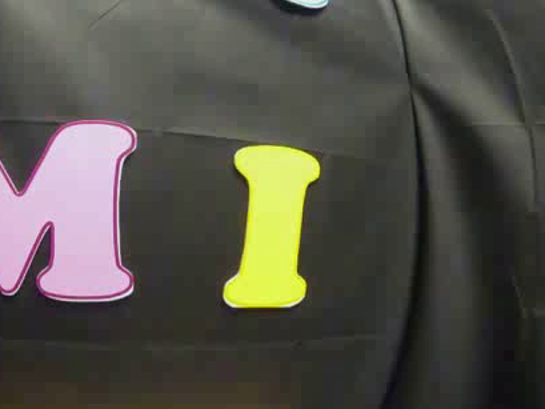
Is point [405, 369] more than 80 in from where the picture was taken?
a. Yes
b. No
b
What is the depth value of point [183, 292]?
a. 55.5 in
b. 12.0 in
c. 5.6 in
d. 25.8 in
d
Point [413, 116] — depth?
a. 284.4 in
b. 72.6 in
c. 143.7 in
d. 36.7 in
d
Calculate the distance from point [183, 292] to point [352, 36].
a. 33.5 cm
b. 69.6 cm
b
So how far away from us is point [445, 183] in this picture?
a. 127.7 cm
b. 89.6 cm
b
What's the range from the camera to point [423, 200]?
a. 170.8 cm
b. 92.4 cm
b
